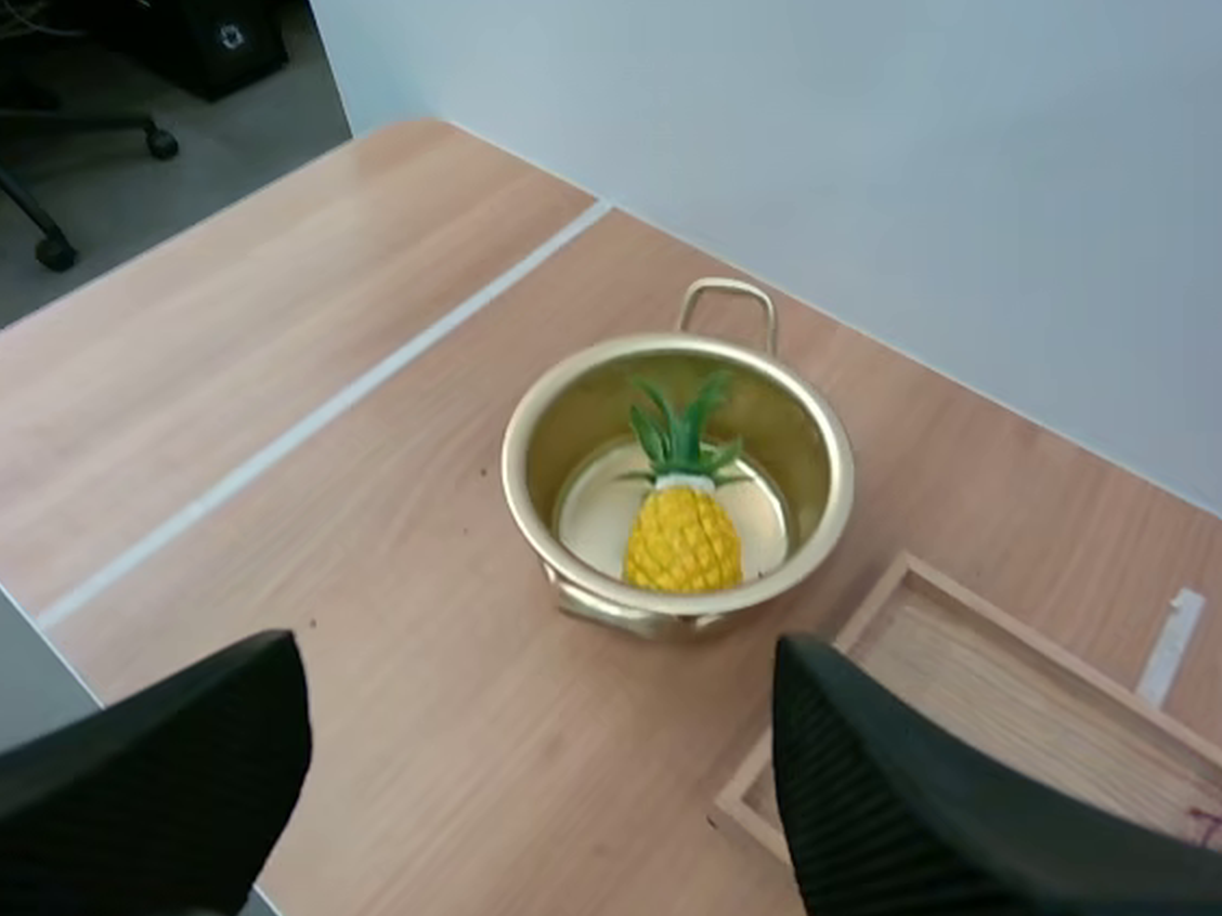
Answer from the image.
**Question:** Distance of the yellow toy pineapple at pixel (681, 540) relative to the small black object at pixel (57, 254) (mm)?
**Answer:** 1692 millimetres

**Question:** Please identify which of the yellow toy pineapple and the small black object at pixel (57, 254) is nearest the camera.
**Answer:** The yellow toy pineapple

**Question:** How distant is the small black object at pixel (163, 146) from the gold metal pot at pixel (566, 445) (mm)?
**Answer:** 1808 millimetres

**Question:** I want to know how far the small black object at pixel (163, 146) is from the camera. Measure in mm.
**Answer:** 1818 millimetres

